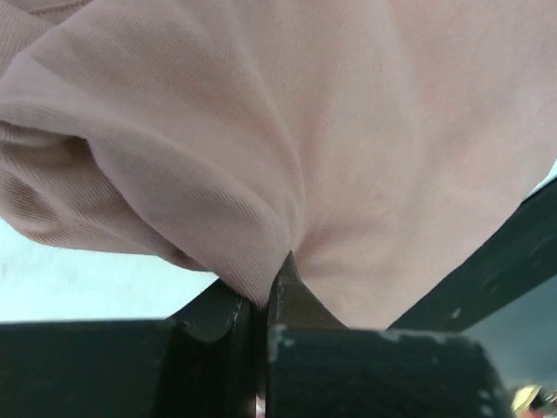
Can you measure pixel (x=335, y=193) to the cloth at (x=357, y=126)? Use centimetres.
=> Approximately 3.3 cm.
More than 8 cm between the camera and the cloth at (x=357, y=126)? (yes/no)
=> Yes.
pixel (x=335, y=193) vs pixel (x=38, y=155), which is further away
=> Pixel (x=335, y=193).
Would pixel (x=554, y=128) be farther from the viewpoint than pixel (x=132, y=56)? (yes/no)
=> Yes.
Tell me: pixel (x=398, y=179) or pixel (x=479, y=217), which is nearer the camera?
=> Pixel (x=398, y=179).
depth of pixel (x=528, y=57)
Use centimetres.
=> Approximately 18.9 cm.
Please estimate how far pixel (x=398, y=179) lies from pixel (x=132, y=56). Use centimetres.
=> Approximately 14.5 cm.
